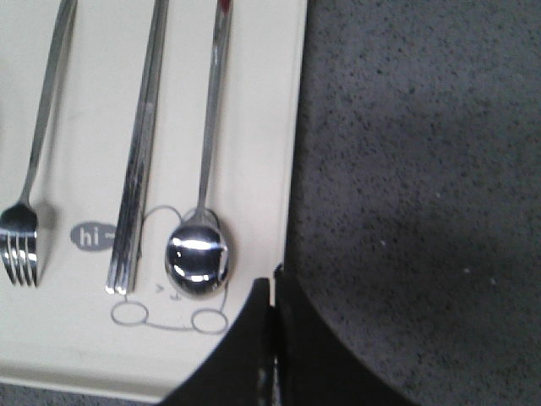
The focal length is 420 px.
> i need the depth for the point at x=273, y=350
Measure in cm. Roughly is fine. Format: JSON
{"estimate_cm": 8}
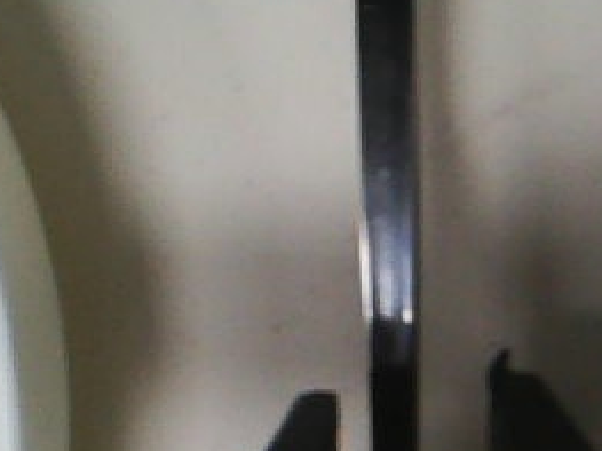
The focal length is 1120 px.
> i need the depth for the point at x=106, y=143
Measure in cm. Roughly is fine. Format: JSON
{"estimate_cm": 14}
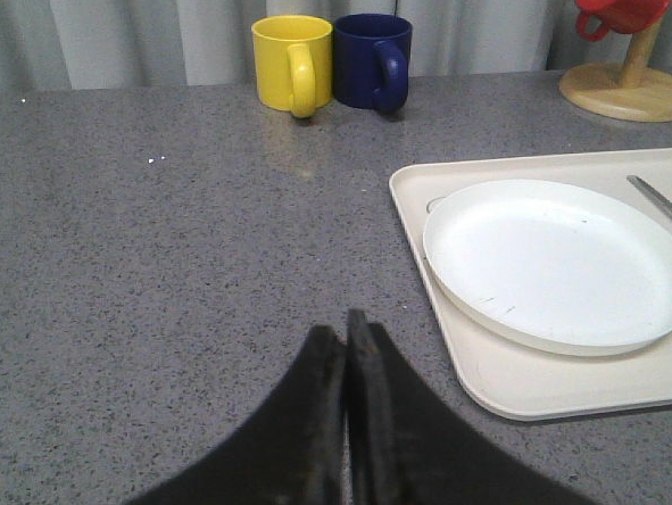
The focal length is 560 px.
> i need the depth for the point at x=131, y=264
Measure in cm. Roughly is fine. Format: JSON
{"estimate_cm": 42}
